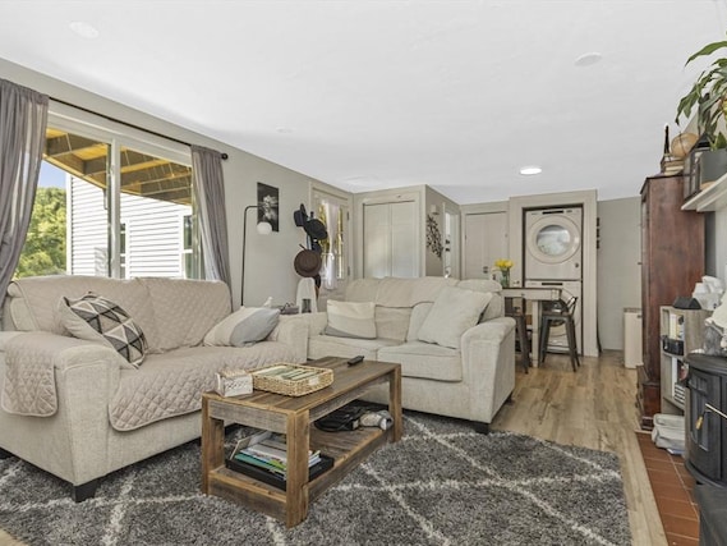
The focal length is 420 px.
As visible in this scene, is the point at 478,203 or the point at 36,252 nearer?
the point at 36,252

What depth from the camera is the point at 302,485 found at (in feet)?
5.39

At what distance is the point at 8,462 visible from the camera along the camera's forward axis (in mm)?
2130

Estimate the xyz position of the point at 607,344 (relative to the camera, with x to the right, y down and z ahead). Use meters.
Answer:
(3.42, 1.00, 6.06)

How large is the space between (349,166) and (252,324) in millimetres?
2346

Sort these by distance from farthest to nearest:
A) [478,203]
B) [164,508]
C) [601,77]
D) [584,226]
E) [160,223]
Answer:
[478,203] → [584,226] → [160,223] → [601,77] → [164,508]

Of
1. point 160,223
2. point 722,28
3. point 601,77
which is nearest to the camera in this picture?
point 722,28

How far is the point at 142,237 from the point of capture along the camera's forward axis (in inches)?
126

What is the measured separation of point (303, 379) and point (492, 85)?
211 cm

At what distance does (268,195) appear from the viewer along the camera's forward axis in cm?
423

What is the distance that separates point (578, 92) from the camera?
2753 mm

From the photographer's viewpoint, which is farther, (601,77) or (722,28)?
(601,77)

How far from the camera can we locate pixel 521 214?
239 inches

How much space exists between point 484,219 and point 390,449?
5065mm

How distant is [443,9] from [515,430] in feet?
7.85

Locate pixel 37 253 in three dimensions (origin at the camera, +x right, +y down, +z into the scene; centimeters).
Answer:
(-203, -12, 255)

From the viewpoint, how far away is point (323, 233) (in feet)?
15.4

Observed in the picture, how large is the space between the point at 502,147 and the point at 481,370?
87.1 inches

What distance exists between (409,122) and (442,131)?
0.35 m

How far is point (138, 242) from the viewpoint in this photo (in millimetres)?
3179

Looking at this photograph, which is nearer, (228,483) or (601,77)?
(228,483)

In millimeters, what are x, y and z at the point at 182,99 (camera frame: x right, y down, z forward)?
(-1232, -1178, 2809)

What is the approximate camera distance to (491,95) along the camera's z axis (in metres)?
2.80
